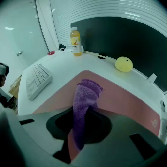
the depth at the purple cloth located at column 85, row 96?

8.9 cm

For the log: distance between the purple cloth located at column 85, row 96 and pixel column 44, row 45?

176.8 cm

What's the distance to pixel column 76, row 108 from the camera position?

7.9 cm

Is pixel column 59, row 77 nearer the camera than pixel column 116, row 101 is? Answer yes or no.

no

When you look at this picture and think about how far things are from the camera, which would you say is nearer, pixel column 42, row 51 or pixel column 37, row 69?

pixel column 37, row 69

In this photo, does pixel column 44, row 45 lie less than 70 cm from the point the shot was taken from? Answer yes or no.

no

